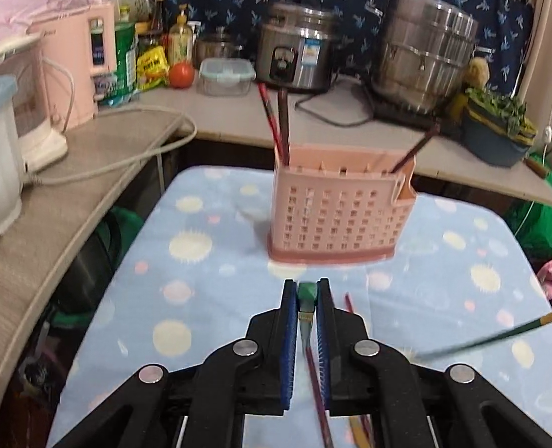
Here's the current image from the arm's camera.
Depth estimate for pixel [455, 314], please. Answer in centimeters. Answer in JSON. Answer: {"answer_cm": 35.8}
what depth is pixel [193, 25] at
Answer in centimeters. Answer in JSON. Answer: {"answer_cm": 91.2}
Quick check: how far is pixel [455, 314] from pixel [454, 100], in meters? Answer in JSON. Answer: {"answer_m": 0.766}
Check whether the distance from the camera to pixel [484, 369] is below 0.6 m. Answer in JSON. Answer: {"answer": true}
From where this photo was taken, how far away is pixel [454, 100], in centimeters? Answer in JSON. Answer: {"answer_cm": 81.3}
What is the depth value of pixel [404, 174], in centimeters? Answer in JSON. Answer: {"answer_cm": 40.3}
